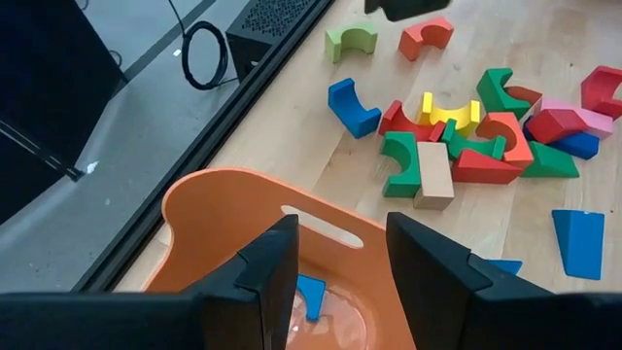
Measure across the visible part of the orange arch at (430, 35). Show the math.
Physical size ≈ 7.1 cm
Endpoints: (398, 48), (452, 27)
Apparent size = √((452 − 398)² + (48 − 27)²) = 58 px
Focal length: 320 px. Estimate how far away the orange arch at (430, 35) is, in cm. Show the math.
Depth = focal length × physical size ÷ apparent size = 320 × 7.1 ÷ 58 = 39.2 cm
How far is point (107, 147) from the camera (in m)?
1.29
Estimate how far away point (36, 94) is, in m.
1.07
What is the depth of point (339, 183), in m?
0.33
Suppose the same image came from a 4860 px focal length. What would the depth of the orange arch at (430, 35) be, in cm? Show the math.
Depth = focal length × physical size ÷ apparent size = 4860 × 7.1 ÷ 58 = 594.9 cm
